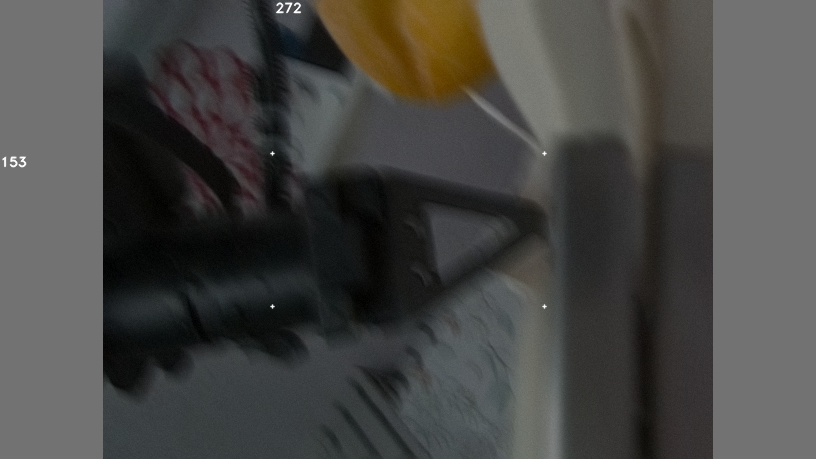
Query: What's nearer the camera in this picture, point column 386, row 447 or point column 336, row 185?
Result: point column 336, row 185
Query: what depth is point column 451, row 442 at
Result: ~67.1 centimeters
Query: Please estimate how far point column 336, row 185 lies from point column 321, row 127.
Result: ~4.4 centimeters
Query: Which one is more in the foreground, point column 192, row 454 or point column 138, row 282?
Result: point column 138, row 282
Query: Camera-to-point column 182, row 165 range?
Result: ~31.9 centimeters
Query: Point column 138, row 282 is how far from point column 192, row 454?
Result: ~49.9 centimeters
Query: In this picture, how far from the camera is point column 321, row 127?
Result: ~32.1 centimeters
